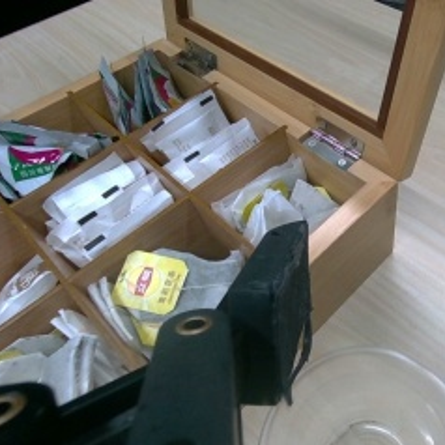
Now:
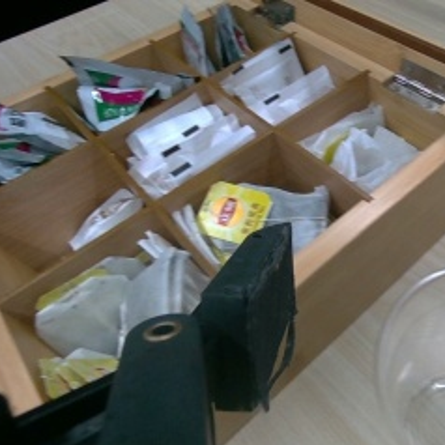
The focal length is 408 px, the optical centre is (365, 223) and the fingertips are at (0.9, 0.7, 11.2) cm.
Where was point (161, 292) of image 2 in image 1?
[67, 381]
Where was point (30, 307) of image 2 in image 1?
out of view
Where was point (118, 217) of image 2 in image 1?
[34, 291]
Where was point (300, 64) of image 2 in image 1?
[223, 113]
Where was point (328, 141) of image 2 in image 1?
[245, 200]
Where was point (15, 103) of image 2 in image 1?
out of view
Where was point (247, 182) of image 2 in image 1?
[165, 247]
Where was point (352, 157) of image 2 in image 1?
[263, 223]
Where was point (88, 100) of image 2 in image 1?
[3, 159]
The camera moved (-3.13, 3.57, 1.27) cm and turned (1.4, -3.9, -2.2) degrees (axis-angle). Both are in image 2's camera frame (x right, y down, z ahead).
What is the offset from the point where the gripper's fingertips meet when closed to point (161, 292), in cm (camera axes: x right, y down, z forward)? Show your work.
Match in image 1: (67, 381)
Lens distortion: small
Without the rotation = (67, 381) rotated by (-1.4, 3.9, 2.2) degrees = (99, 374)
Parallax in y = 374 - 292 = 82 px
Pixels from centre = 374 - 223 = 151 px
Depth = (focal length × move down - pixels from centre × move ahead) / parallax = (408 × 3.57 - 151 × 1.27) / 82 = (1456.56 - 191.77) / 82 = 1264.79 / 82 = 15.4 cm
Right of the camera = (x - centre x) × depth / focal length = (161 - 365) × 15.4 / 408 = -7.7 cm
Down from the camera = (y - centre y) × depth / focal length = (292 - 223) × 15.4 / 408 = 2.6 cm
From the fingertips = (right, down, depth) - fingertips = (-7.7, 2.6, 15.4) - (0.9, 0.7, 11.2) = (-8.6, 1.9, 4.2) cm
Is that point where the fingertips would close? no
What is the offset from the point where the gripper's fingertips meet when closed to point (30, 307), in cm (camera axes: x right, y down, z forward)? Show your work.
Match in image 1: out of view, so can't triangulate
Depth by eye ≈ 16.5 cm
Right of the camera ≈ -13.7 cm
Down from the camera ≈ 3.4 cm
From the fingertips = (right, down, depth) - fingertips = (-13.7, 3.4, 16.5) - (0.9, 0.7, 11.2) = (-14.6, 2.7, 5.3) cm
Is that point where the fingertips would close? no
